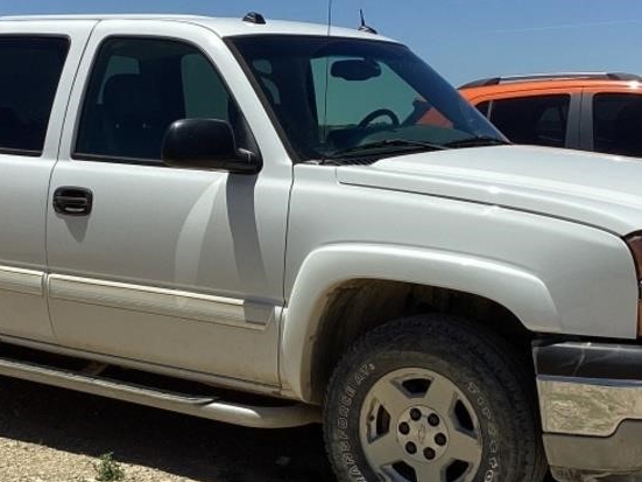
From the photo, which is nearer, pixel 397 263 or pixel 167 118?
pixel 397 263

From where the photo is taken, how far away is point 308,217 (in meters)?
4.30

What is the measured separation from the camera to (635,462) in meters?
3.86

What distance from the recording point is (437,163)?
4.35 meters

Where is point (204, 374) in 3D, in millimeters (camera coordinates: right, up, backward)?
(-494, -563, -4709)

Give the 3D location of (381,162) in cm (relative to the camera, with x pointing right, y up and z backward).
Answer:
(23, 30, -437)

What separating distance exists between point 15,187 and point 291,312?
1.55 m

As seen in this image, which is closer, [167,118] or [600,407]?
[600,407]

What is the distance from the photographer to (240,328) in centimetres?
450

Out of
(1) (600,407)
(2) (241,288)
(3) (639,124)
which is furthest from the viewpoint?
(3) (639,124)

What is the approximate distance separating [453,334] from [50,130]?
2.15m

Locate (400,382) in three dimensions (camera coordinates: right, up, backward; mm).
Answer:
(296, -529, -4213)

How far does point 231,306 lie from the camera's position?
4.50m

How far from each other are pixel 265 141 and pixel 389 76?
3.26ft

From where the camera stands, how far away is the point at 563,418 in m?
3.84

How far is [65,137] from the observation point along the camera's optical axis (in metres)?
5.01

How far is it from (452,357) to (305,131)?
1160 millimetres

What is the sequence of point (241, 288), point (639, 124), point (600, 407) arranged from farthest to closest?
point (639, 124) > point (241, 288) > point (600, 407)

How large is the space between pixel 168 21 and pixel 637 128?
3.86m

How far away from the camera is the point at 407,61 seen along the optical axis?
5.51m

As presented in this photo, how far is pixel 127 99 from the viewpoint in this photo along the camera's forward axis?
16.4 feet

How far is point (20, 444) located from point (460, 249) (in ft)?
8.53

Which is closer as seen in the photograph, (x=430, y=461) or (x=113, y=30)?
(x=430, y=461)
